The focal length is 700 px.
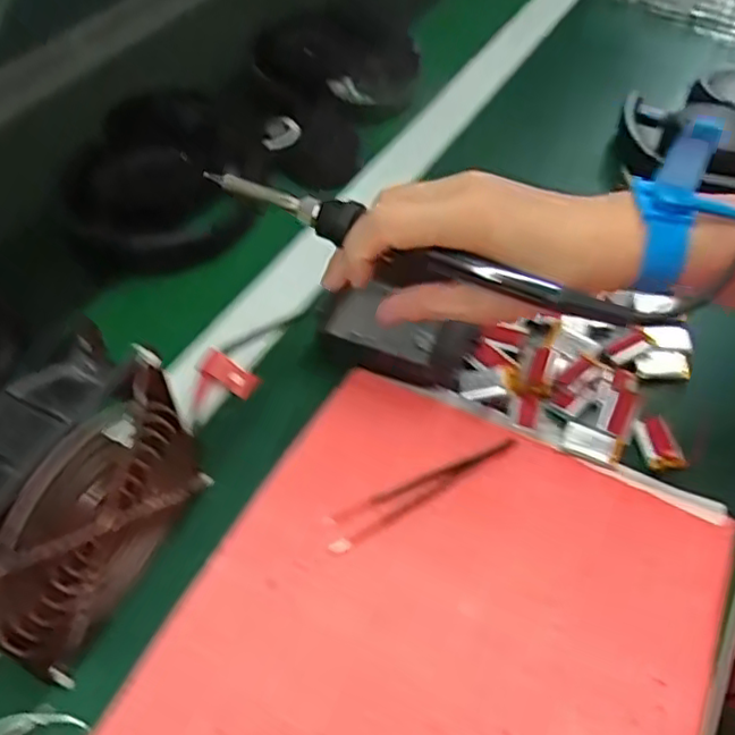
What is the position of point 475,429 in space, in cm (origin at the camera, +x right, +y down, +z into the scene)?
(6.2, 3.5, 39.8)

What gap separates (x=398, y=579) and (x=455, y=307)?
0.447 feet

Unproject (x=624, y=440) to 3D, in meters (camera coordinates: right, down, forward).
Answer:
(0.150, 0.043, 0.408)

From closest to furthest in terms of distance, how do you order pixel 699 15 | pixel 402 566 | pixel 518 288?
pixel 518 288 → pixel 402 566 → pixel 699 15

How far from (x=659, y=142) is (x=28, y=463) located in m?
0.58

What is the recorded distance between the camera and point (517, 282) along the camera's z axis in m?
0.31

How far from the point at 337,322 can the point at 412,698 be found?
0.23 meters

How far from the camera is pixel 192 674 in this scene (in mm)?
316

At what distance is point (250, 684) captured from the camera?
1.030 feet

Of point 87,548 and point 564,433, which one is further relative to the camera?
point 564,433

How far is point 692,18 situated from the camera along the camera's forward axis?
2.505 feet

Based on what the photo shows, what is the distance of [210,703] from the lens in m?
0.31

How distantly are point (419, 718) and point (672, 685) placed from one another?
116 millimetres

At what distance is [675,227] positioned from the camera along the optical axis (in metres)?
0.32

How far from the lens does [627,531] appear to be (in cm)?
36.3

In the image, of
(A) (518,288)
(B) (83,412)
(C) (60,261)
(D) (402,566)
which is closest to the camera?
(B) (83,412)

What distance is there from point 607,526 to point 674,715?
91 millimetres

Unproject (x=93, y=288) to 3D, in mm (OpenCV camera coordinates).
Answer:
(-201, -58, 511)

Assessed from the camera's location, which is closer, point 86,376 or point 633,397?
point 86,376

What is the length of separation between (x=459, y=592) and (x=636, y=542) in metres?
0.10

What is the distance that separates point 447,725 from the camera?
0.31 m

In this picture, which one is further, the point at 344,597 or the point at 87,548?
the point at 344,597

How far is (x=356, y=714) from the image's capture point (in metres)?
0.31
